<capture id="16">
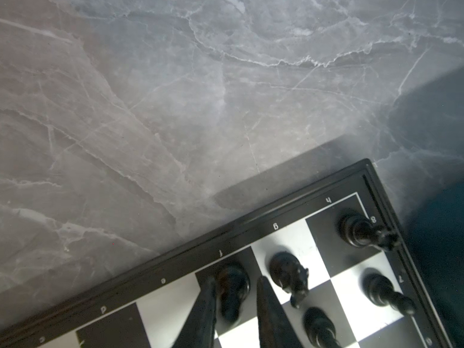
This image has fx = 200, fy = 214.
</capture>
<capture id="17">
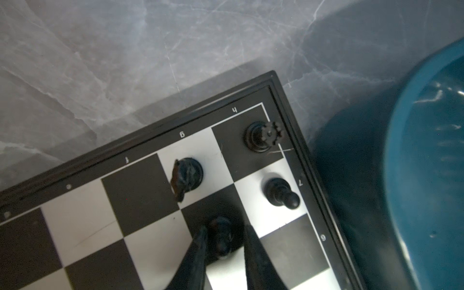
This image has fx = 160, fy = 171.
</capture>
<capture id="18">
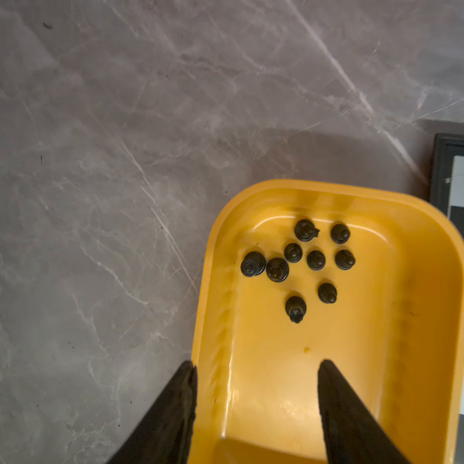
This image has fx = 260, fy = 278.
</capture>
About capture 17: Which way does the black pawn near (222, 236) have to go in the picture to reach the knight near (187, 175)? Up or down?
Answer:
up
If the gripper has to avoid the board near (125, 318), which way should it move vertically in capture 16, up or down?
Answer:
up
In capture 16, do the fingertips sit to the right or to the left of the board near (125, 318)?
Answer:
right
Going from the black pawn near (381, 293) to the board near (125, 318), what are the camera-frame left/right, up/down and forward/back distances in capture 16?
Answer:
left 14.1 cm, then down 1.5 cm, then forward 0.4 cm
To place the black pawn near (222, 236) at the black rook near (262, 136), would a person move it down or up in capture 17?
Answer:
up
